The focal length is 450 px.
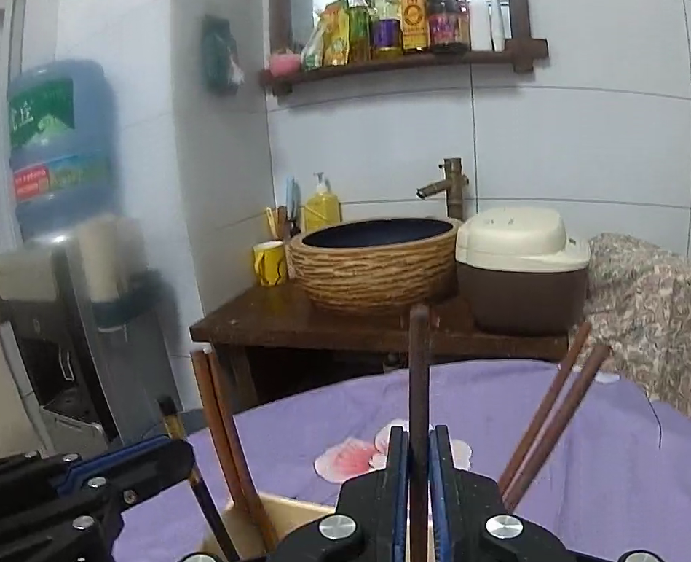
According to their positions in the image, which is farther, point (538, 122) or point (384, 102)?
point (384, 102)

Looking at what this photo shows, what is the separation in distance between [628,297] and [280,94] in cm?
104.5

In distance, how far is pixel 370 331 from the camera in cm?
82.1

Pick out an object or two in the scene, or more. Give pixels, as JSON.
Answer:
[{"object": "smooth brown wooden chopstick", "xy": [418, 381]}]

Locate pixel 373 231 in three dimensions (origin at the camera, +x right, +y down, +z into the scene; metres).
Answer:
(0.070, -0.125, 1.123)

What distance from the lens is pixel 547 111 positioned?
995 millimetres

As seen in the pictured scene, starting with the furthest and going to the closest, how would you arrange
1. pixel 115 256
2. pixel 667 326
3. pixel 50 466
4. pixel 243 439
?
pixel 115 256 > pixel 667 326 > pixel 243 439 > pixel 50 466

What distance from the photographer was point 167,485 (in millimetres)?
150

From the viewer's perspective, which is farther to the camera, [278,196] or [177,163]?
[278,196]

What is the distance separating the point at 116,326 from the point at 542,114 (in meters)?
1.115

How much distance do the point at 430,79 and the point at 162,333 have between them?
37.47 inches

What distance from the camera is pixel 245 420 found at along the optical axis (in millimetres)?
566

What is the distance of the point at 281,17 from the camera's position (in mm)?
1143

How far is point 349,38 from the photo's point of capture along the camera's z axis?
103.6cm

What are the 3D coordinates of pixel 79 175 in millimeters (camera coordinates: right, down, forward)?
(-609, -249, 869)

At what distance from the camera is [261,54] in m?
1.207

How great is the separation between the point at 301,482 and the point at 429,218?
2.539 ft

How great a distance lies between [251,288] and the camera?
3.924 feet
